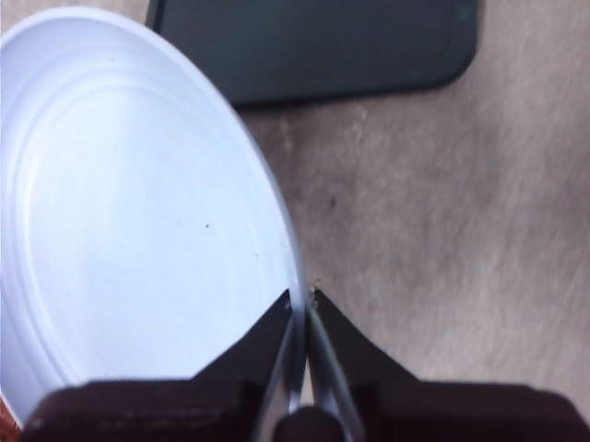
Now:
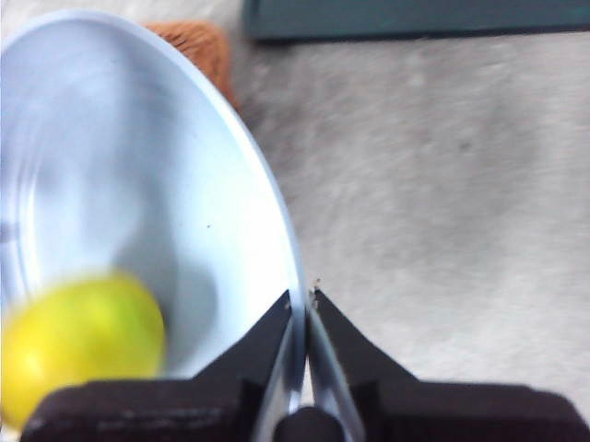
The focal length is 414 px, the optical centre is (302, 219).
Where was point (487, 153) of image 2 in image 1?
[353, 209]
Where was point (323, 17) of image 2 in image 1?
hidden
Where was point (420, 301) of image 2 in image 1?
hidden
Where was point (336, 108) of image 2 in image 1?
hidden
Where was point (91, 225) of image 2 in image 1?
out of view
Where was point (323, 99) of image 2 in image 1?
hidden
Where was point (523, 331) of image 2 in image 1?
hidden
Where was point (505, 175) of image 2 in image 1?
[370, 230]
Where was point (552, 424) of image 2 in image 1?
on the gripper
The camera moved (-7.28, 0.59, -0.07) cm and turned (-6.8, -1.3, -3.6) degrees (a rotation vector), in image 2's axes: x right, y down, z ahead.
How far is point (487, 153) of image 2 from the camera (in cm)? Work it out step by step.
Same point in image 1: (353, 209)
Lens distortion: small
With the camera's turn undone = (353, 209) rotated by (6.8, 1.3, 3.6) degrees = (365, 163)
Parallax in x = 365 - 487 = -122 px
Pixels from centre = 365 - 302 = 63 px
Depth = (focal length * move right - pixels from centre * move ahead) / parallax = (414 * (-7.28) - 63 * (-0.07)) / (-122) = (-3013.92 - (-4.41)) / (-122) = -3009.51 / (-122) = 24.7 cm
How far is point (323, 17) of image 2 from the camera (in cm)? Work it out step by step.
Same point in image 1: hidden, so can't triangulate
Depth ~ 30.9 cm
